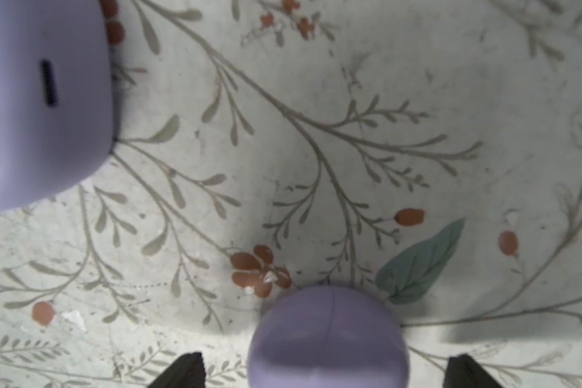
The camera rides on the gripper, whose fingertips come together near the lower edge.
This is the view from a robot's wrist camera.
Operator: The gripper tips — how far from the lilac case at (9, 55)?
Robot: About 10.2cm.
